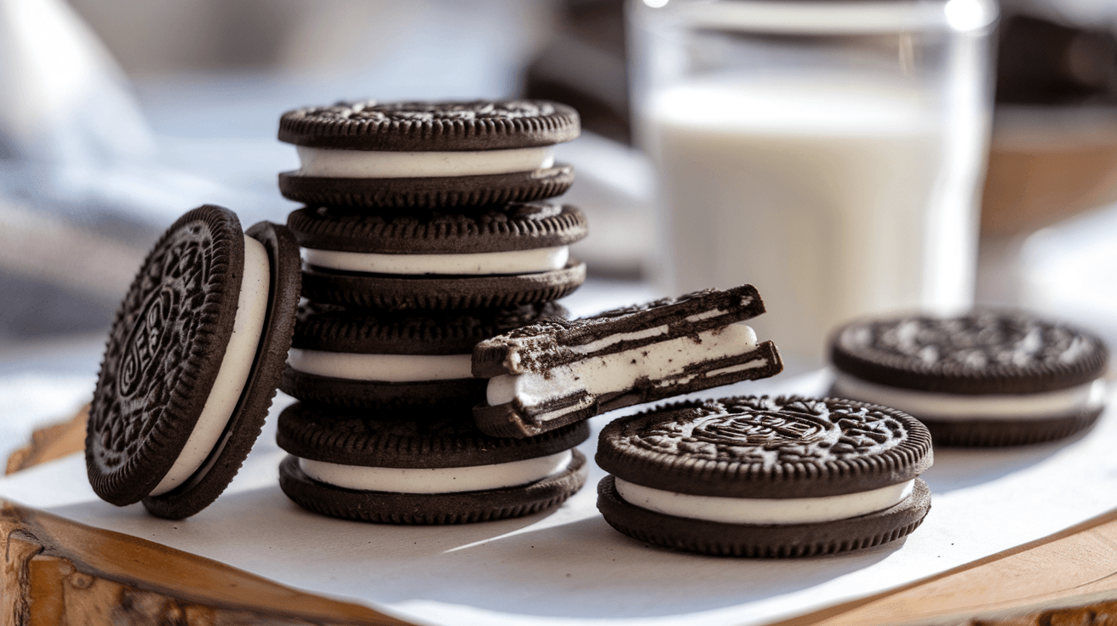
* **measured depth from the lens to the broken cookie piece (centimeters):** 24.6
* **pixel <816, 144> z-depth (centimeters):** 35.3
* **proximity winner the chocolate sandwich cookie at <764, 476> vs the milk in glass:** chocolate sandwich cookie
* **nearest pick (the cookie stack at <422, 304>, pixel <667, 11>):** cookie stack at <422, 304>
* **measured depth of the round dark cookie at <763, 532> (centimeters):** 22.7
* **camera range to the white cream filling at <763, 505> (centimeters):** 22.6
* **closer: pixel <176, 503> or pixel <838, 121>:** pixel <176, 503>
